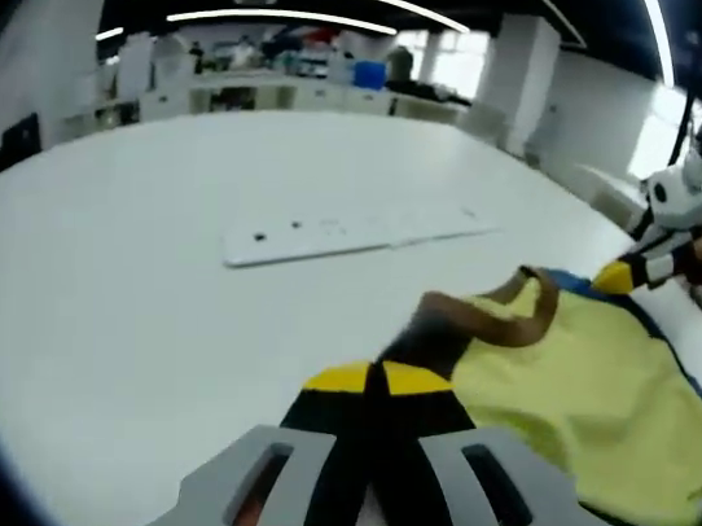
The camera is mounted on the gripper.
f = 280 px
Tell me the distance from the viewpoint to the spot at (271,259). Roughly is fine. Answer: 19 centimetres
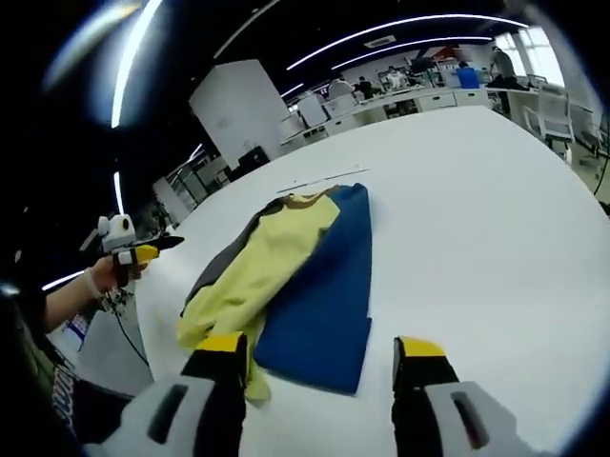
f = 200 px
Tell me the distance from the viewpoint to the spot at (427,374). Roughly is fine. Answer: 6 centimetres
